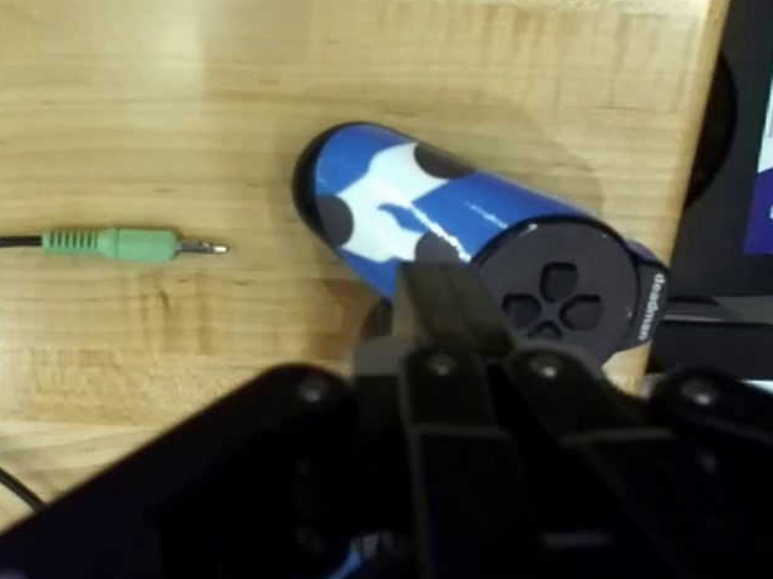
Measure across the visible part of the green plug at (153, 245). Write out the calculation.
Physical size ≈ 5.2 cm
Opposite edges: (38, 241), (228, 248)
Size in the image = √((228 - 38)² + (248 - 241)²) = 190 px
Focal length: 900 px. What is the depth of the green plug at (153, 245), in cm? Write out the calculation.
Depth = focal length × physical size / size in the image = 900 × 5.2 / 190 = 24.6 cm
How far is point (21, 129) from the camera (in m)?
0.246
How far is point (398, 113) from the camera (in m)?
0.244
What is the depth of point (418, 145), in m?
0.226
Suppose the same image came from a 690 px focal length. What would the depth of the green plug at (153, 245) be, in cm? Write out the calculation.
Depth = focal length × physical size / size in the image = 690 × 5.2 / 190 = 18.9 cm
